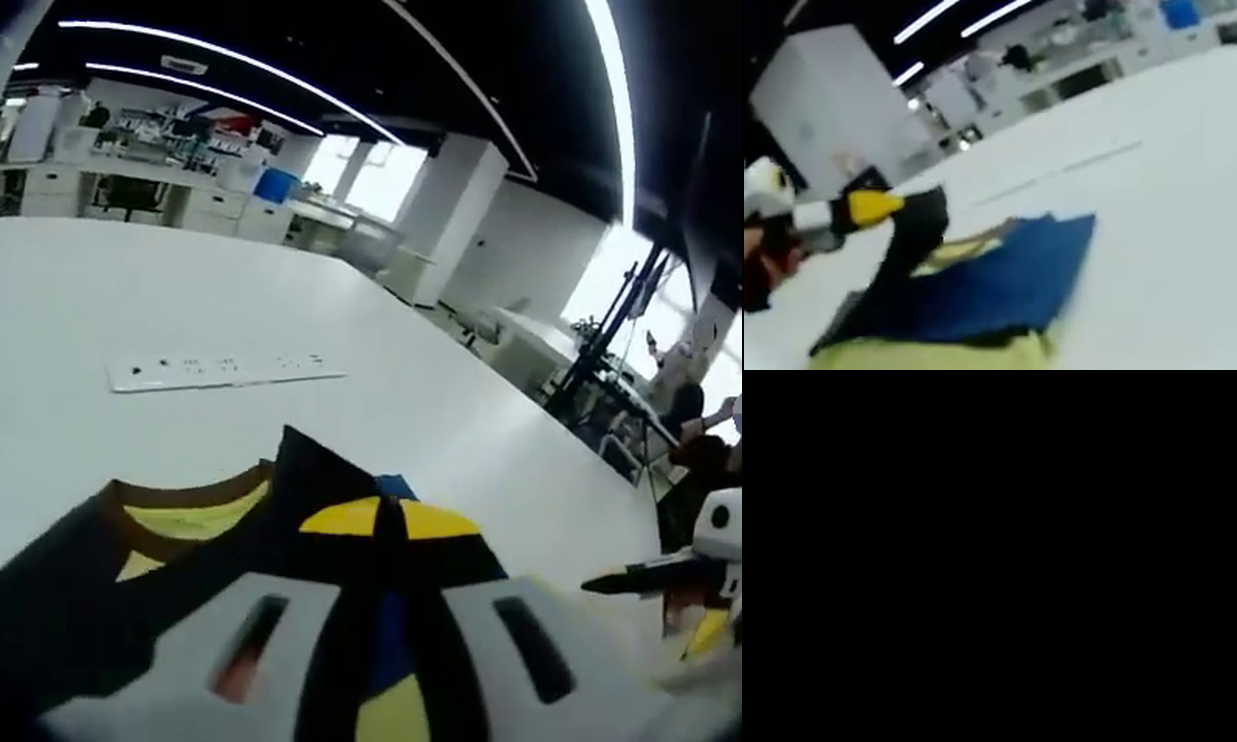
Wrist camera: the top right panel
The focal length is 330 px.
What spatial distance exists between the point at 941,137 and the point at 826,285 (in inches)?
86.18

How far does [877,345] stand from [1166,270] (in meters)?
0.282

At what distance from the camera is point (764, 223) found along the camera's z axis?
0.786 feet

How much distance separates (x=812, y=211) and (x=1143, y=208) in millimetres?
297

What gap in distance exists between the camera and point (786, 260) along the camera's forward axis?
0.800 feet

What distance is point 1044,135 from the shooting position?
0.742 m

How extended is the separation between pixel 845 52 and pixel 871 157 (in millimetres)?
1329

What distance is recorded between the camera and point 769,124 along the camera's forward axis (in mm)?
2996

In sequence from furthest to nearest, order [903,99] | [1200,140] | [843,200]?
1. [903,99]
2. [1200,140]
3. [843,200]

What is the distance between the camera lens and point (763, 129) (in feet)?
10.063

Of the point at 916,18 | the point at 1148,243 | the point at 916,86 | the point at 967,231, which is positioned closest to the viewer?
the point at 1148,243

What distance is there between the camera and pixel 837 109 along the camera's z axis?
109.07 inches

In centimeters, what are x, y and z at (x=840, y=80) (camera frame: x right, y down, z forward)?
(-143.8, -113.3, 290.3)

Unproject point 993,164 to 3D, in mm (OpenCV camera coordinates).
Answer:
(7, -46, 737)

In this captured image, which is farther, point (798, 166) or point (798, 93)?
point (798, 166)

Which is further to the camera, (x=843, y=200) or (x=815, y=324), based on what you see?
(x=815, y=324)

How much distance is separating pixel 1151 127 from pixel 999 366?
413 mm

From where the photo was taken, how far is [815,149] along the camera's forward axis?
9.770 ft

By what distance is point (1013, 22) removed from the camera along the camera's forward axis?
238.78 inches

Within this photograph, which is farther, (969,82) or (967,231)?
(969,82)

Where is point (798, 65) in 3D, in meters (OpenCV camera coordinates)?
(-1.798, -1.297, 2.660)

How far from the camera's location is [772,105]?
2.900 meters

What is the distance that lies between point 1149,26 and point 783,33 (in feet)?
10.460
